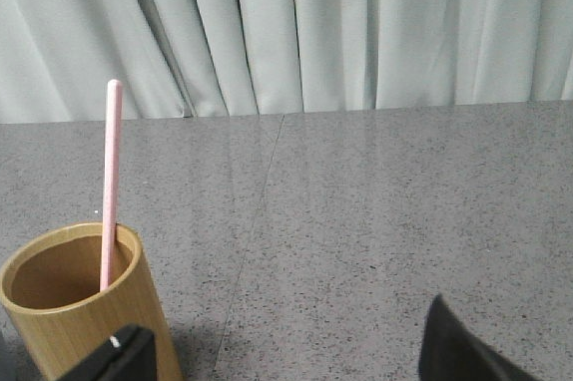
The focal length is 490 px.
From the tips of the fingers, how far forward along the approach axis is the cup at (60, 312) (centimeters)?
Around 12.5 centimeters to go.

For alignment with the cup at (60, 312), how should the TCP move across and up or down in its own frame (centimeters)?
It's 11.5 centimeters left and 6.3 centimeters down.

